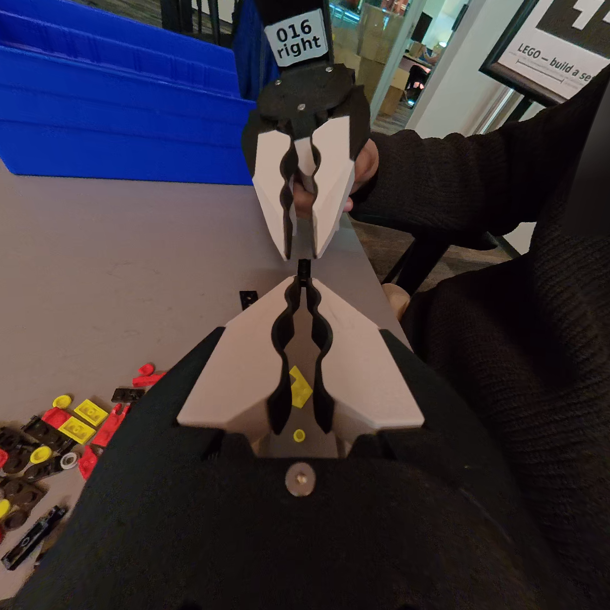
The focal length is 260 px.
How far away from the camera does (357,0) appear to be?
364.1 cm

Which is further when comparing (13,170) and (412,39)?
(412,39)

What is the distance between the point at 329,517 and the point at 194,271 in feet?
0.768

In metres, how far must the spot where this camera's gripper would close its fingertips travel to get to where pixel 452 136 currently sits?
0.318

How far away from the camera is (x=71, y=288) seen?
0.196 m

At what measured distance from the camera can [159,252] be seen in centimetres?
24.2

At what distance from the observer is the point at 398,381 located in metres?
0.075

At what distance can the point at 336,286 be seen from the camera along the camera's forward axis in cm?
28.8

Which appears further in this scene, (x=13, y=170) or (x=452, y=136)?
(x=452, y=136)

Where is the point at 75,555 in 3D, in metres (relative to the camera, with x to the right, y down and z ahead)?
(-0.039, 0.043, 0.044)

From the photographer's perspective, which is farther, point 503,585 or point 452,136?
point 452,136

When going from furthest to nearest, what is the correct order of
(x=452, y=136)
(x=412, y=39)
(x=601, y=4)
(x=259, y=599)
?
1. (x=412, y=39)
2. (x=601, y=4)
3. (x=452, y=136)
4. (x=259, y=599)

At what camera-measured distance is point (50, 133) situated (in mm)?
231

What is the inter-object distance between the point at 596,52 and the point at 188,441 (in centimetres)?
88.1

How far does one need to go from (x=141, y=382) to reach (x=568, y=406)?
0.270 meters

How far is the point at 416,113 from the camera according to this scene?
2.538m

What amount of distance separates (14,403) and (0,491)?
0.047 m

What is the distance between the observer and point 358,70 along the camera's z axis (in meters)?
3.291

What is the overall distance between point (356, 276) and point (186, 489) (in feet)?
0.932

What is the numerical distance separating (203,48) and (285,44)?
0.975ft

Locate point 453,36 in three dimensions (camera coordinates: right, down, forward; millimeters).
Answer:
(1238, -2241, 2138)

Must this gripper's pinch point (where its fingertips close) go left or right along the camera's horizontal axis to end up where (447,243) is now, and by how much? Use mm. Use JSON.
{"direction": "right", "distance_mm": 219}

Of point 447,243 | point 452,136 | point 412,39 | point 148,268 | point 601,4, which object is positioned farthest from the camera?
point 412,39

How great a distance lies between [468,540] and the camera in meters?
0.043

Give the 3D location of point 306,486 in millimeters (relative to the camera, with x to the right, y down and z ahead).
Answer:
(0, 38, 53)

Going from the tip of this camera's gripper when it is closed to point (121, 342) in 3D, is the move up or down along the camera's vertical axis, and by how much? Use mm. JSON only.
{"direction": "down", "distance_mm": 41}

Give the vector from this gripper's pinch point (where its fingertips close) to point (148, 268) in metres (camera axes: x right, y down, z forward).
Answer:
(-0.139, -0.018, 0.075)
